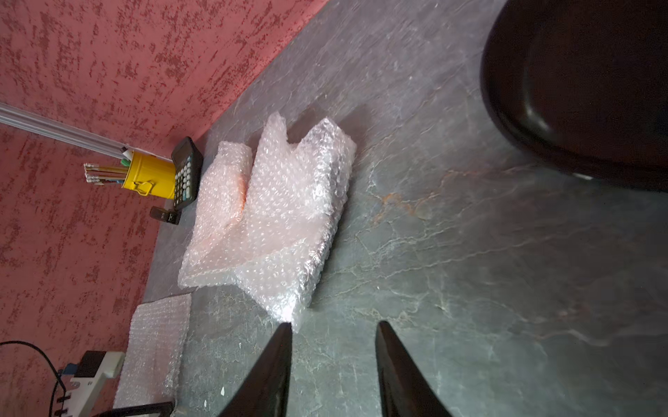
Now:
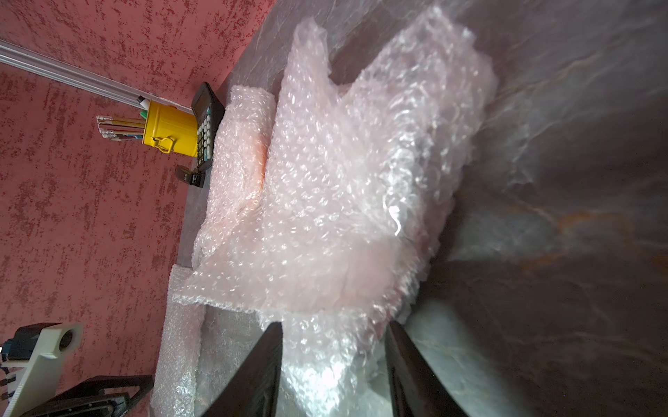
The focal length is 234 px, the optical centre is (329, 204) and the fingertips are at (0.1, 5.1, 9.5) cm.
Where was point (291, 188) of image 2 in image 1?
[266, 202]
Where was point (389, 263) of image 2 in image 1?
[318, 226]
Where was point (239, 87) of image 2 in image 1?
[226, 142]
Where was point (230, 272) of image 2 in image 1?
[226, 255]
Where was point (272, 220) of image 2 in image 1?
[253, 223]
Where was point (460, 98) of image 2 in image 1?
[339, 151]
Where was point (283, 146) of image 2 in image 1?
[260, 179]
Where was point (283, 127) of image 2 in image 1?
[260, 167]
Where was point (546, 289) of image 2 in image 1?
[380, 227]
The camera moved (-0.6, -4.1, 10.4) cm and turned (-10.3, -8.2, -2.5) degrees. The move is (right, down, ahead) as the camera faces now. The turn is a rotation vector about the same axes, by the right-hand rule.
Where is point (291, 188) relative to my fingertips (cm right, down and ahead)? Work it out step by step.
Same point in image 1: (266, 202)
Lens distortion: small
With the camera's turn undone = (266, 202) rotated by (10.3, 8.2, 2.5) degrees = (301, 158)
Shift in y = 158 − 188 = -30 px
Pixels from centre = 158 − 204 = -46 px
Depth = (focal length × move down − pixels from centre × move ahead) ÷ shift = (234 × (-4.1) − (-46) × 10.4) ÷ (-30) = (-959.4 − (-478.4)) ÷ (-30) = -481 ÷ (-30) = 16.0 cm
Right of the camera = (x − centre x) × depth ÷ focal length = (291 − 329) × 16.0 ÷ 234 = -2.6 cm
Down from the camera = (y − centre y) × depth ÷ focal length = (188 − 204) × 16.0 ÷ 234 = -1.1 cm
From the fingertips = (right, down, depth) − fingertips = (-2.6, -1.1, 16.0) − (0.1, 5.1, 9.5) = (-2.7, -6.2, 6.5) cm
Between the fingers? no
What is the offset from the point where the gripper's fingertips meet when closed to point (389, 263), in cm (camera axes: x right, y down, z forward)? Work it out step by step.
Same point in image 1: (318, 226)
Lens distortion: small
With the camera's turn undone = (318, 226) rotated by (10.3, 8.2, 2.5) degrees = (352, 184)
Shift in y = 184 − 263 = -79 px
Pixels from centre = 184 − 204 = -20 px
Depth = (focal length × move down − pixels from centre × move ahead) ÷ shift = (234 × (-4.1) − (-20) × 10.4) ÷ (-79) = (-959.4 − (-208)) ÷ (-79) = -751.4 ÷ (-79) = 9.5 cm
Right of the camera ≈ 2.4 cm
Down from the camera ≈ 2.2 cm
From the fingertips = (right, down, depth) − fingertips = (2.4, 2.2, 9.5) − (0.1, 5.1, 9.5) = (2.3, -2.9, 0.0) cm
Between the fingers? no
